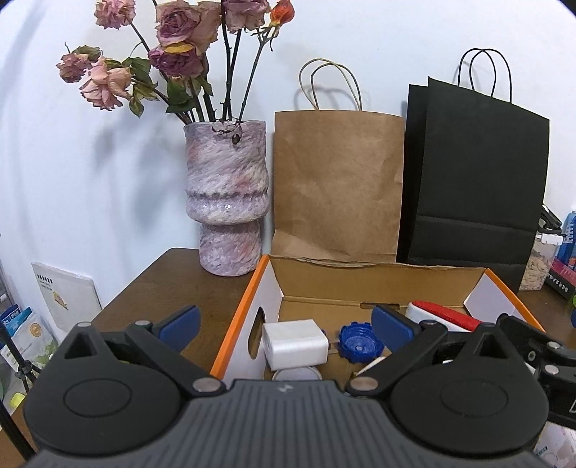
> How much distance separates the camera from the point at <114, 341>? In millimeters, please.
79
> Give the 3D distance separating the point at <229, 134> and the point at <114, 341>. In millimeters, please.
305
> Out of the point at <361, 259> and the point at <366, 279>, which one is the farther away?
point at <361, 259>
